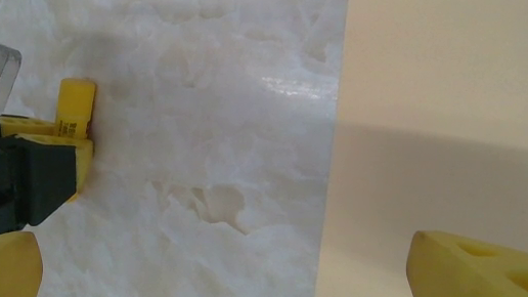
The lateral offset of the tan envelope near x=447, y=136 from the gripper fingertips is 9.8 centimeters right.
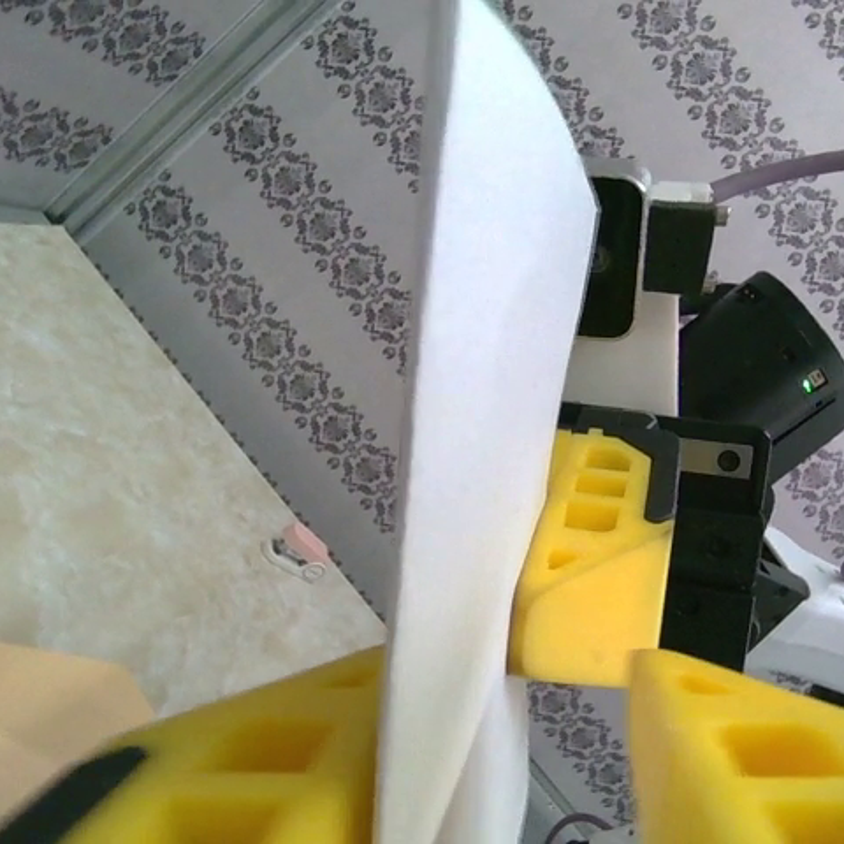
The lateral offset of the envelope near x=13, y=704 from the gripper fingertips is 28.6 centimeters left.
